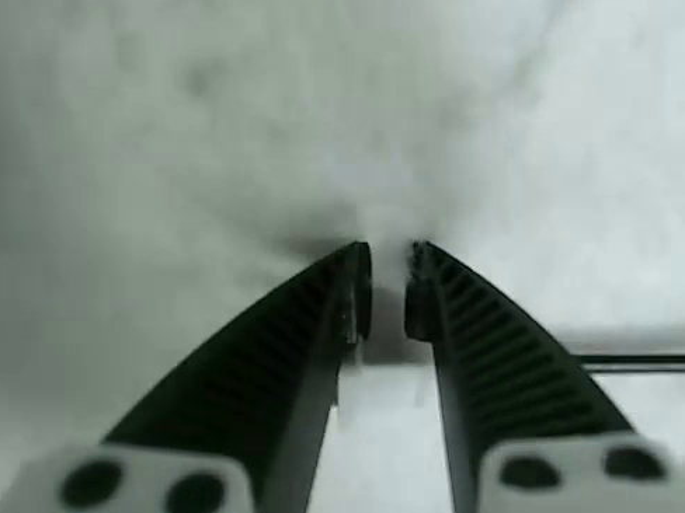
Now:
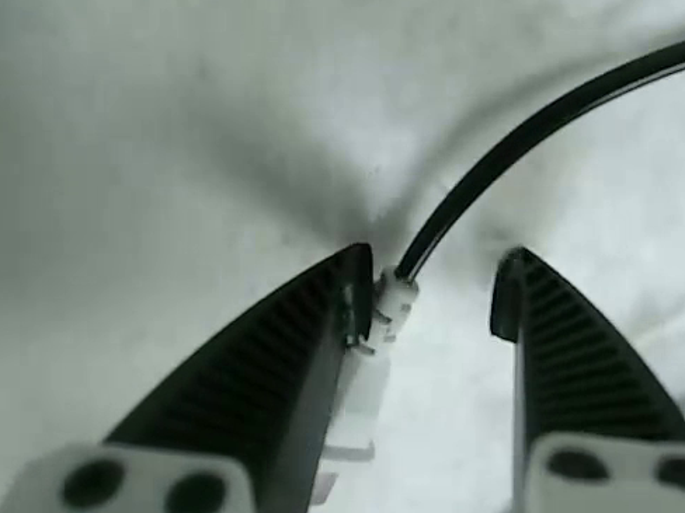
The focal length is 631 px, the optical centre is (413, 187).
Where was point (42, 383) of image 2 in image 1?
out of view
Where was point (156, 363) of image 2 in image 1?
hidden
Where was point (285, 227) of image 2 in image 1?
hidden
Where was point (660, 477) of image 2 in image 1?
on the gripper
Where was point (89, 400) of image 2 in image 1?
out of view
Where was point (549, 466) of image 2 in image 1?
on the gripper
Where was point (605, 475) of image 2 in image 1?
on the gripper
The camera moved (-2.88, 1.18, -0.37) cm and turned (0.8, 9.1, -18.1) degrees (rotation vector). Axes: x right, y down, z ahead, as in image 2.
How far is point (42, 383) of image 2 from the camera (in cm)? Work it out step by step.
Same point in image 1: out of view, so can't triangulate
Estimated depth: about 13.8 cm
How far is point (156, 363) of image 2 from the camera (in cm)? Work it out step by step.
Same point in image 1: hidden, so can't triangulate
Estimated depth: about 13.5 cm
